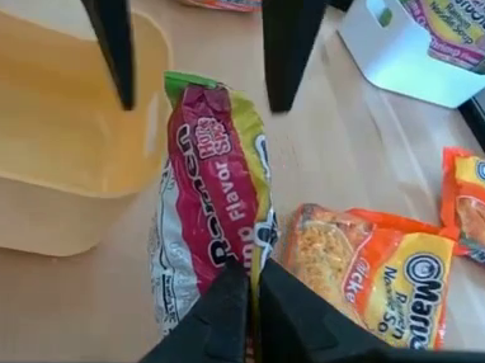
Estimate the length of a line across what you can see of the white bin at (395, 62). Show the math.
Actual span ≈ 19.7 cm
Edge pixels: (347, 15), (477, 90)
Span in the image = √((477 − 347)² + (90 − 15)²) = 150 px
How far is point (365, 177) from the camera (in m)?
0.39
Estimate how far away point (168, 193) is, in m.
0.12
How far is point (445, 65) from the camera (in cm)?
48.5
